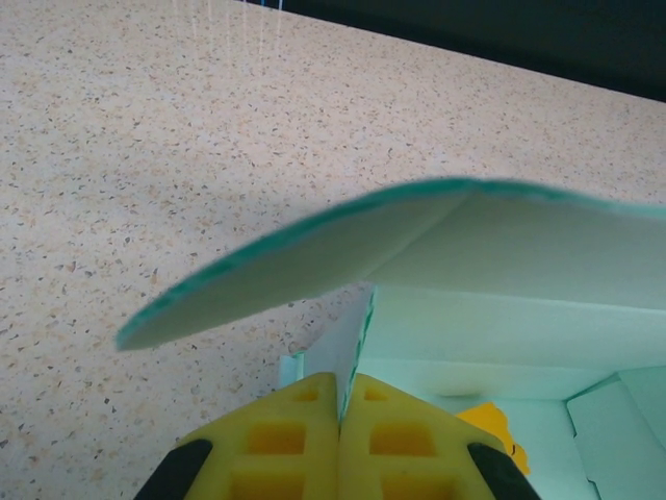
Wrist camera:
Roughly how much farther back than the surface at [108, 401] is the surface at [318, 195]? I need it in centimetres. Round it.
The depth of the surface at [318, 195] exceeds that of the surface at [108, 401] by 9 cm.
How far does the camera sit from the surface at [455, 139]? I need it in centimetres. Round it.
From where the picture was taken, the surface at [455, 139] is about 33 cm away.
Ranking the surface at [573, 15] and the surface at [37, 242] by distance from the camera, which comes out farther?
Between the surface at [37, 242] and the surface at [573, 15], the one that lies farther from the camera is the surface at [573, 15].
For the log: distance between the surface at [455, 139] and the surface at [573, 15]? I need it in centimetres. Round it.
The straight-line distance between the surface at [455, 139] and the surface at [573, 15] is 22 cm.
